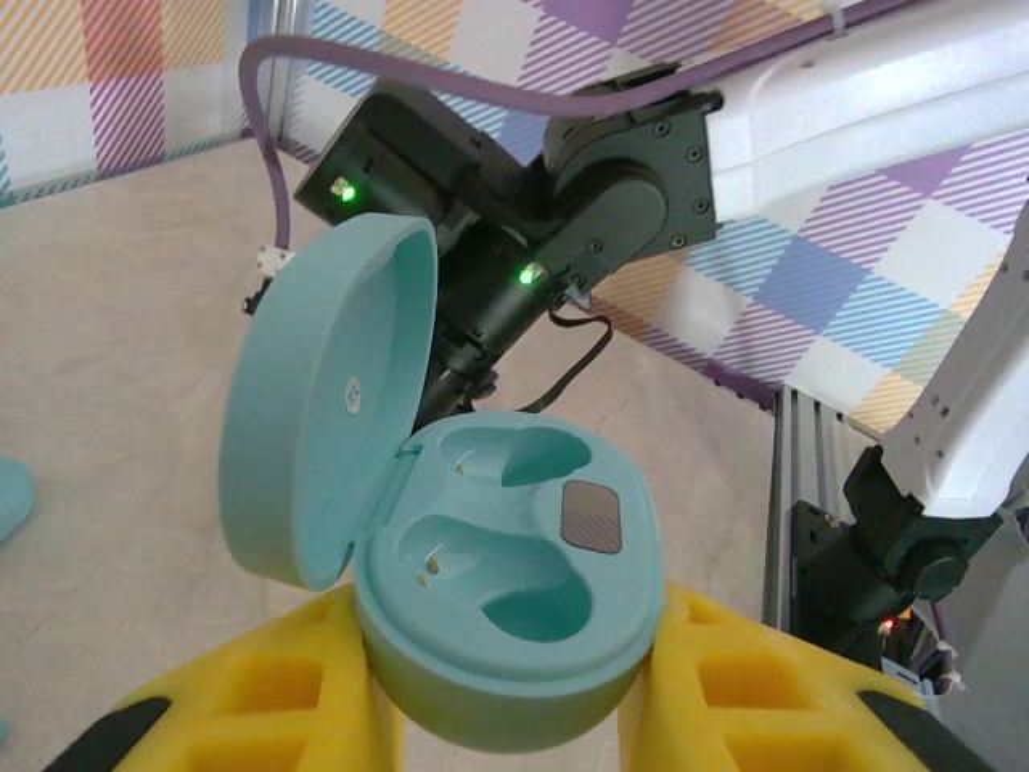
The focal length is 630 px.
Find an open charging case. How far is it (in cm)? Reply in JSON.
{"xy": [515, 563], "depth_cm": 8.3}
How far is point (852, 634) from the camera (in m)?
0.470
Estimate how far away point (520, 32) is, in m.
0.682
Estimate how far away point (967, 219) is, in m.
0.619
